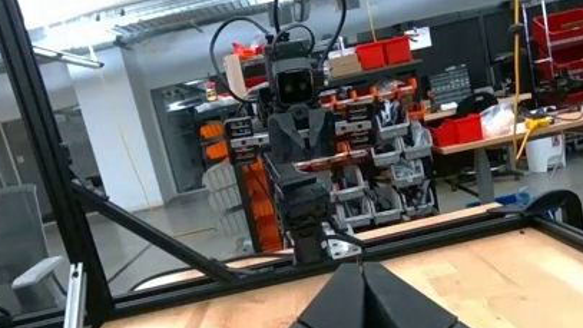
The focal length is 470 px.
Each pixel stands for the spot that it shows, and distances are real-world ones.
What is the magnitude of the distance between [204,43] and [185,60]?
0.29 m

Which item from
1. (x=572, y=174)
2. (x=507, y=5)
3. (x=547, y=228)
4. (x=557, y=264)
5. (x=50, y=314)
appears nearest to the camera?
(x=557, y=264)

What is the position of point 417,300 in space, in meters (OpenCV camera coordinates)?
(0.022, 0.024, 0.080)

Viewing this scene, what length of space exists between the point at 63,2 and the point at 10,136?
1.61 m

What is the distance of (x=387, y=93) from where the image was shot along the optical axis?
2.28m

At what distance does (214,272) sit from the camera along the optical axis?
2.463 ft

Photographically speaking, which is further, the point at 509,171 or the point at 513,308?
the point at 509,171

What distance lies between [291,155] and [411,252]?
0.32 meters

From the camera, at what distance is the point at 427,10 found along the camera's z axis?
5.06 meters

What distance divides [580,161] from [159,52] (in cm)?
454.9

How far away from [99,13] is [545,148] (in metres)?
4.52

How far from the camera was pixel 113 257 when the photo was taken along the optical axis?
4179 millimetres

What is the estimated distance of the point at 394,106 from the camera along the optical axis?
90.02 inches

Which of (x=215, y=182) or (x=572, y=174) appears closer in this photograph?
(x=215, y=182)

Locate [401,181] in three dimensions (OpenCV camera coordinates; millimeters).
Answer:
(560, 90, 2317)

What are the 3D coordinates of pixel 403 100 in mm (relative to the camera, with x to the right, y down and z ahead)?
(556, -308, 2299)

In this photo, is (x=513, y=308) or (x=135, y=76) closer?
(x=513, y=308)

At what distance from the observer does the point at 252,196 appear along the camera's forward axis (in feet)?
9.33

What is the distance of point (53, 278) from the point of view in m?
1.96

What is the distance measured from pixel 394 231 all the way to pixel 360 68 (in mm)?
1589

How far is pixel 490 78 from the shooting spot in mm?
4480

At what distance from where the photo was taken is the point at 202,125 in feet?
10.53

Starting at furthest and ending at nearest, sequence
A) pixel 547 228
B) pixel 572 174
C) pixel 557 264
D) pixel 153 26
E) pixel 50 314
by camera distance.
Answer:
1. pixel 153 26
2. pixel 572 174
3. pixel 50 314
4. pixel 547 228
5. pixel 557 264
